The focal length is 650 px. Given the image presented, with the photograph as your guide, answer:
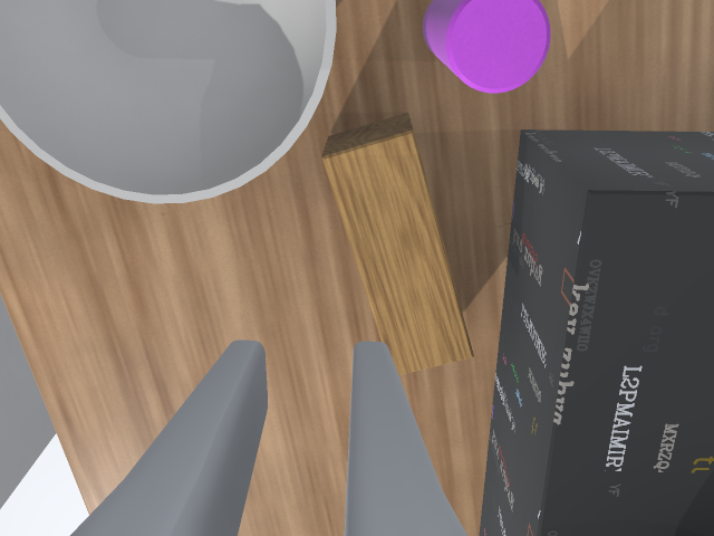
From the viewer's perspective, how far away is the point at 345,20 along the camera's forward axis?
0.221m

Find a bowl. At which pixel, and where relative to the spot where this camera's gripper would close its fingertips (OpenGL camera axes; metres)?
[163, 88], offset (-0.059, 0.082, -0.113)

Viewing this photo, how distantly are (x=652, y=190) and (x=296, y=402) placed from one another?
6.84 inches

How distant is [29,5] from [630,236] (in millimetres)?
196

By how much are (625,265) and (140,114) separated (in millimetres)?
166

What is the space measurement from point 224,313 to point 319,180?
2.69 inches

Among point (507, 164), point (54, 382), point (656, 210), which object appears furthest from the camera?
point (54, 382)

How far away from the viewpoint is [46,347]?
273 millimetres

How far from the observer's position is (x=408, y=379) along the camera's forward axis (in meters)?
0.274

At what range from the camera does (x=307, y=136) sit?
0.237 metres

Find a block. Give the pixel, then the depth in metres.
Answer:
[397,242], 0.214 metres

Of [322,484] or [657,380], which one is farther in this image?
[322,484]

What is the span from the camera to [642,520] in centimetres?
19.7

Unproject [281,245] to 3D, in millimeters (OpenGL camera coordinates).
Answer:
(-29, 9, -253)

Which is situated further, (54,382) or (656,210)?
(54,382)

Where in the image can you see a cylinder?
[489,40]

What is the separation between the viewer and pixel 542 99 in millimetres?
229

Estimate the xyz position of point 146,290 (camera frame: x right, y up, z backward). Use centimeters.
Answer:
(-8.5, -0.9, -26.2)

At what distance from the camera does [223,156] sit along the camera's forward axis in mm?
221

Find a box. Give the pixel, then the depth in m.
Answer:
[606, 340], 0.174 m

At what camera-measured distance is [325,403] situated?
11.04 inches
